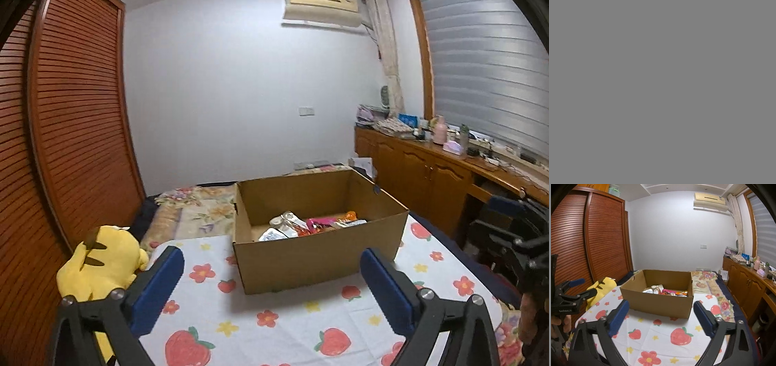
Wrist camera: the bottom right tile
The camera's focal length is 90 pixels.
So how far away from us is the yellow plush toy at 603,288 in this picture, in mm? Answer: 710 mm or so.
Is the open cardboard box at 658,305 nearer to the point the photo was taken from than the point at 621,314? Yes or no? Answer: No.
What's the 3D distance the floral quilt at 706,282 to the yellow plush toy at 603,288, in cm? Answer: approx 130.4 cm
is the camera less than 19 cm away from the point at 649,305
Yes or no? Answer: No.
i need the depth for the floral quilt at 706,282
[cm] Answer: 112.8 cm from the camera.
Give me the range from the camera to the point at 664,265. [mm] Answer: Roughly 2318 mm.
